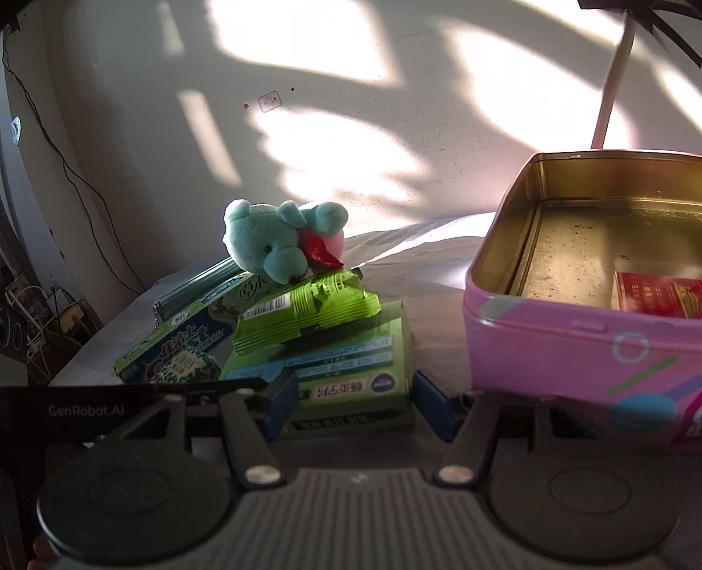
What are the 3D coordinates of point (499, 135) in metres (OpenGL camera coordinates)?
(0.165, 0.196, -0.322)

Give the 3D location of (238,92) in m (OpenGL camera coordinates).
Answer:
(-0.171, 0.299, -0.372)

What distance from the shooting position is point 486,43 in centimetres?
25.8

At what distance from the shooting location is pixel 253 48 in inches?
12.80

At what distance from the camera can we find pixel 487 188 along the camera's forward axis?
0.366 meters

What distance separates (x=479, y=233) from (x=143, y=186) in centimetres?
61.6

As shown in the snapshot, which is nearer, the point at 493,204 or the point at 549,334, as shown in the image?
the point at 549,334

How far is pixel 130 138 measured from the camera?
461 millimetres

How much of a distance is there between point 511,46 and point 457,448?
397mm

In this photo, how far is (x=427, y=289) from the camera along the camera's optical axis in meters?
0.260

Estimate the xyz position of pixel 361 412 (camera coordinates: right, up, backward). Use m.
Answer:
(0.001, -0.052, -0.147)

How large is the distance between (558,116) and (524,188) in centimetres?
15.3

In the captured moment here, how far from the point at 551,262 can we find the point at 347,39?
33.8cm

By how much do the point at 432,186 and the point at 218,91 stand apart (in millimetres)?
344

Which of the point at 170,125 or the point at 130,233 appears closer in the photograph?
the point at 170,125

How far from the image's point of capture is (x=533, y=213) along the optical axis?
29.3 cm

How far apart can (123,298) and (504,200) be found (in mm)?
852

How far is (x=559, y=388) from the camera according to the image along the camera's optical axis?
10.0 cm

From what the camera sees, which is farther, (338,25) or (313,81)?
(313,81)

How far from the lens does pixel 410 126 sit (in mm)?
350

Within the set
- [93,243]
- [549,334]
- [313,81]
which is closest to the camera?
[549,334]

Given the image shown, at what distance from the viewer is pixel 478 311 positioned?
0.362 ft

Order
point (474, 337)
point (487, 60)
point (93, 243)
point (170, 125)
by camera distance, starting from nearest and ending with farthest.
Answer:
1. point (474, 337)
2. point (487, 60)
3. point (170, 125)
4. point (93, 243)
